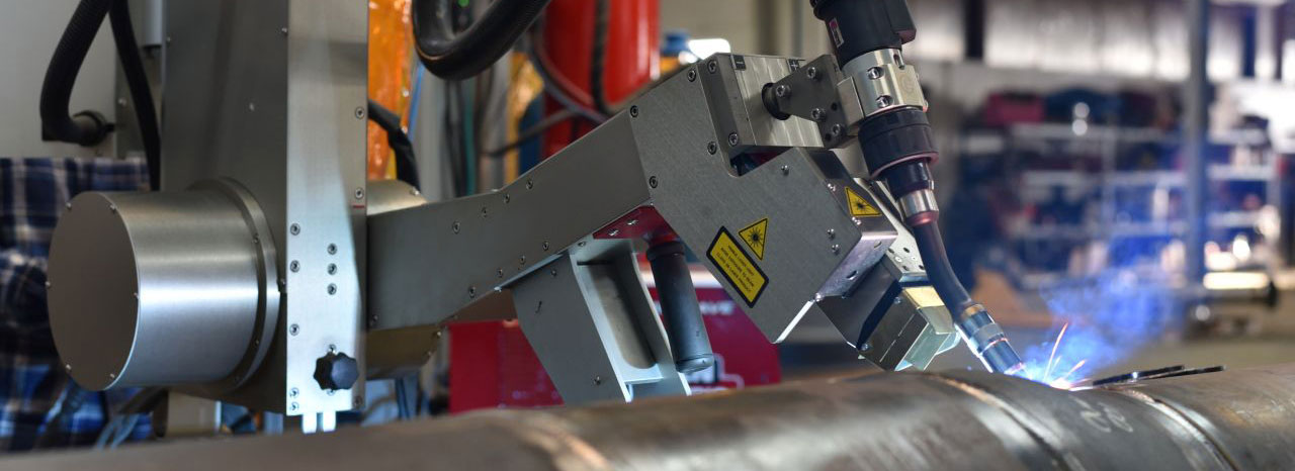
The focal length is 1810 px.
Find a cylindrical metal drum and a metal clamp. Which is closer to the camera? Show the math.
Cylindrical metal drum: at (162, 287), depth ≈ 156.8 cm
Metal clamp: at (884, 82), depth ≈ 126.4 cm
Depths: 126.4 < 156.8
Answer: metal clamp
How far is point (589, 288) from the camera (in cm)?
149.1
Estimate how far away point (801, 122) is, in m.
1.345
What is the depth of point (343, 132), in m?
1.665
